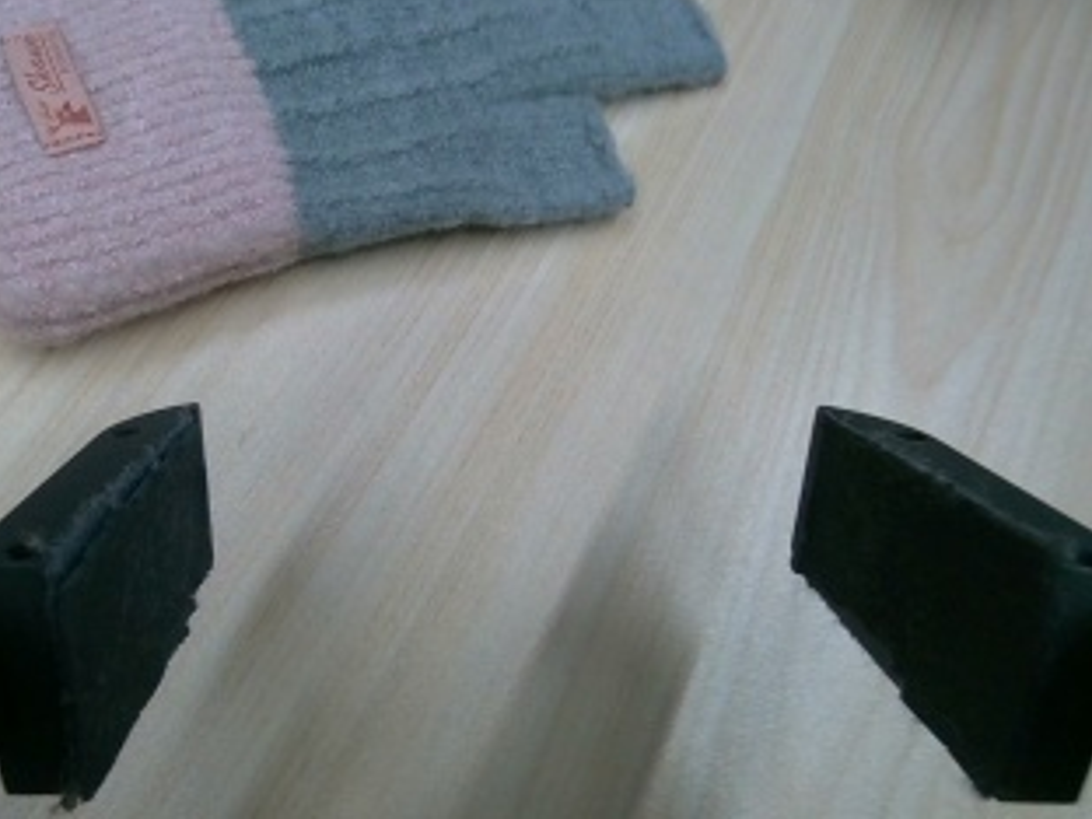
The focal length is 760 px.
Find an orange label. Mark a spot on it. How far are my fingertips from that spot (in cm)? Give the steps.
Where the fingertips would meet: pixel (502, 449), depth ≈ 11.4 cm
Orange label: pixel (54, 89), depth ≈ 13.5 cm
Ahead = object depth − fingertip depth = 13.5 − 11.4 = 2.1 cm
Right of the fingertips ≈ -7.8 cm
Down from the fingertips ≈ -6.3 cm
Total distance = √(ahead² + right² + down²) = √(2.1² + (-7.8)² + (-6.3)²) = 10.2 cm
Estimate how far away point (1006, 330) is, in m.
0.148
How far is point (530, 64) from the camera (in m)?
0.163
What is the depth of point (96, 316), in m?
0.131
